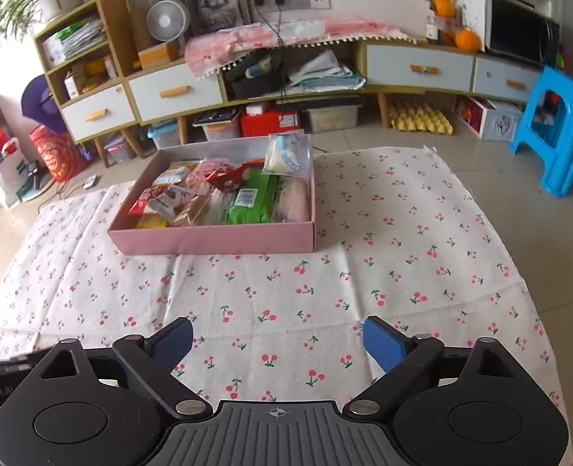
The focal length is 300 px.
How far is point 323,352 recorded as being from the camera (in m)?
0.243

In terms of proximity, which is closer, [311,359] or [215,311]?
[311,359]

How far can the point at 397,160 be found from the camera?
42.7 cm

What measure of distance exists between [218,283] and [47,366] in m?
0.252

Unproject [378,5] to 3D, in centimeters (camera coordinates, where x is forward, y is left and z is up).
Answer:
(96.4, -40.2, 99.4)

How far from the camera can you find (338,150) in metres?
1.073

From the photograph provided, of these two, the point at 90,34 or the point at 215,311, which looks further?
the point at 90,34

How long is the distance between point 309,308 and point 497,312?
0.197m

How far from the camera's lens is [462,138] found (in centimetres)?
109.4

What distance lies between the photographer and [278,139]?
0.396m

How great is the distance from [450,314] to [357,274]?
10.5 cm

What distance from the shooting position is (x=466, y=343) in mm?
225

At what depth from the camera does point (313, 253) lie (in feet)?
1.068

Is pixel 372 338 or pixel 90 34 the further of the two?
pixel 90 34

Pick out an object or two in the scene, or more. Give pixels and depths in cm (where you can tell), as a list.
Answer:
- stool (555, 130)
- box (214, 240): 31.8 cm
- bag (286, 156): 35.9 cm

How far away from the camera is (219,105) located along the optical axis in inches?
41.73

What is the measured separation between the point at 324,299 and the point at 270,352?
0.074 m

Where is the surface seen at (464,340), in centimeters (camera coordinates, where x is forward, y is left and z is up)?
(22.7, -16.8, -9.8)
